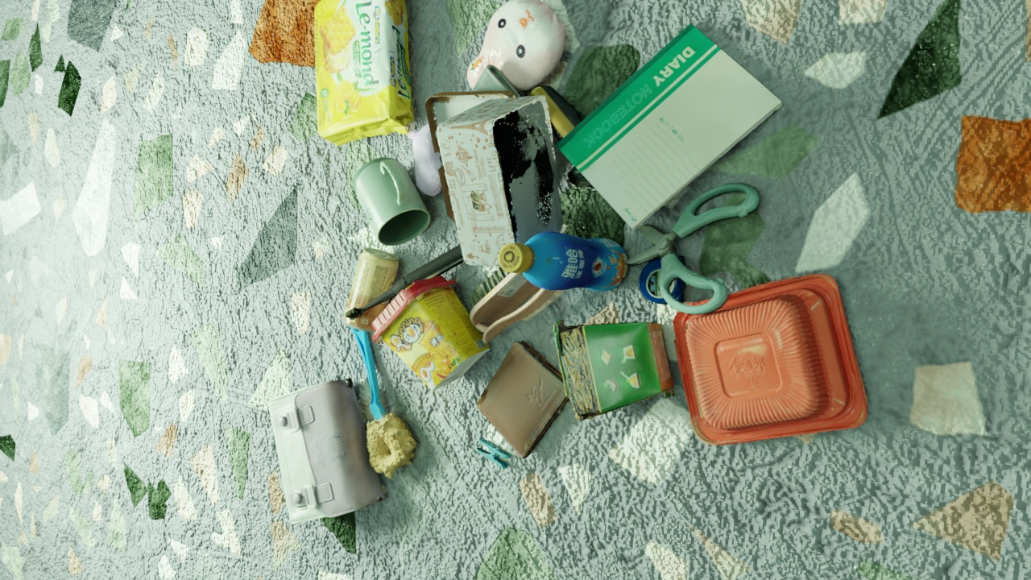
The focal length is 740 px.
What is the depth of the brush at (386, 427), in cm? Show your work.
Edges: (366, 331), (387, 477)
Real span across the line of sight ≈ 22.1 cm
Span in pixels = sqrt((387 - 366)^2 + (477 - 331)^2) = 148 px
Distance from the camera = focal length * real span / span in pixels = 740 * 22.1 / 148 = 110.5 cm
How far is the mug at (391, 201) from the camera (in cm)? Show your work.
Edges: (370, 161), (410, 240)
Real span across the line of sight ≈ 12.6 cm
Span in pixels = sqrt((410 - 370)^2 + (240 - 161)^2) = 89 px
Distance from the camera = focal length * real span / span in pixels = 740 * 12.6 / 89 = 104.8 cm
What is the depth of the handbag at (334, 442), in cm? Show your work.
Edges: (303, 388), (340, 515)
Real span across the line of sight ≈ 20.3 cm
Span in pixels = sqrt((340 - 303)^2 + (515 - 388)^2) = 132 px
Distance from the camera = focal length * real span / span in pixels = 740 * 20.3 / 132 = 113.8 cm
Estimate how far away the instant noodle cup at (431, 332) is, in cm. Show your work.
Edges: (398, 294), (469, 369)
Real span across the line of sight ≈ 14.0 cm
Span in pixels = sqrt((469 - 398)^2 + (369 - 294)^2) = 103 px
Distance from the camera = focal length * real span / span in pixels = 740 * 14.0 / 103 = 100.6 cm
